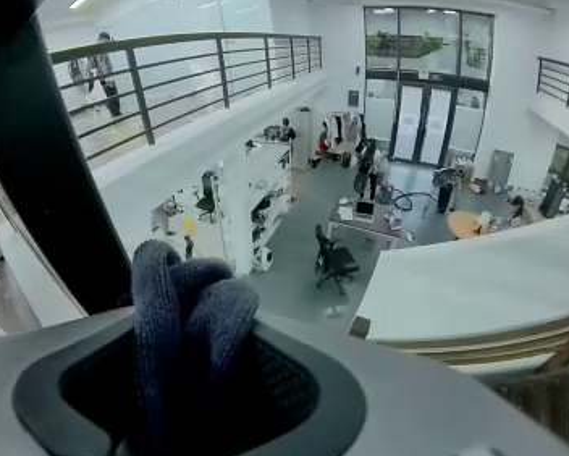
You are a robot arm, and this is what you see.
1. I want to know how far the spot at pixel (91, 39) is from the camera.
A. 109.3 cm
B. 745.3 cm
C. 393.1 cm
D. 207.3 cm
C
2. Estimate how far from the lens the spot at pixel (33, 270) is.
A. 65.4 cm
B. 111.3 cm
A
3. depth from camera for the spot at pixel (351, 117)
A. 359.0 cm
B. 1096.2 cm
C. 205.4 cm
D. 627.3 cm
D
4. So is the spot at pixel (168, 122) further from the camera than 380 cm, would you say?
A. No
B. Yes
A
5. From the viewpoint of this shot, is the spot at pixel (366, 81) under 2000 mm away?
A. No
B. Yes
A
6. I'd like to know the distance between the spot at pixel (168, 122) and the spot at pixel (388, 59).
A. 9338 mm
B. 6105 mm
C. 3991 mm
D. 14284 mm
B
